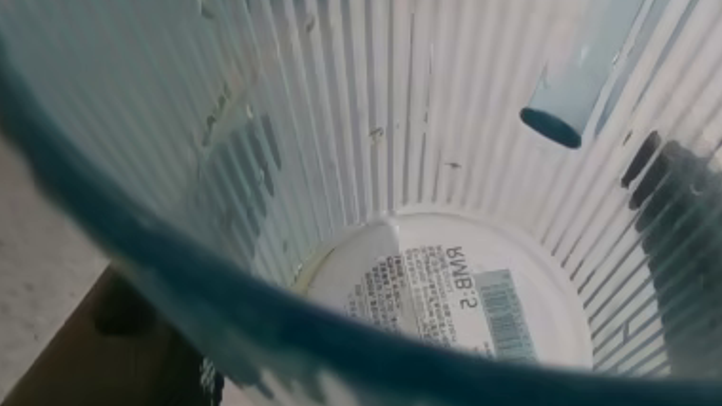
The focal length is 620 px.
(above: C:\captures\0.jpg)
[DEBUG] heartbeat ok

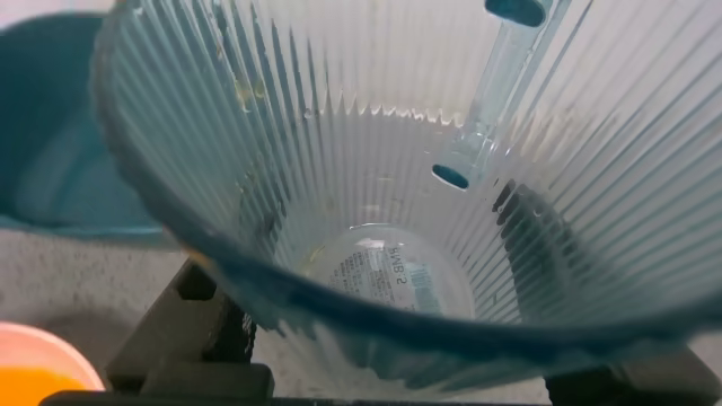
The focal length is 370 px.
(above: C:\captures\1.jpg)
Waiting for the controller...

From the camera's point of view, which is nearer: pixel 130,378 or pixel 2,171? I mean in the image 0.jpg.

Pixel 130,378 is closest.

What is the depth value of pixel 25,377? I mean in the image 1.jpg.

Depth: 193mm.

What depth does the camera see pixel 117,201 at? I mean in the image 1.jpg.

Close to 301mm.

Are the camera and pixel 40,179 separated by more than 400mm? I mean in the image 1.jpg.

no

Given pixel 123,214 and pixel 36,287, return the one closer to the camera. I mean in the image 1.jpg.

Pixel 36,287 sits closer.

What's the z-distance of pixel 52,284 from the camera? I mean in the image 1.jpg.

Its depth is about 255mm.

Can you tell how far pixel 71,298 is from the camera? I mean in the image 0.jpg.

That's 251mm.

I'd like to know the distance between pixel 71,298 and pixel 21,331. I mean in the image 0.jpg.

It comes to 23mm.

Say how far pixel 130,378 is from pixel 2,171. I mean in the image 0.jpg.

The distance is about 180mm.

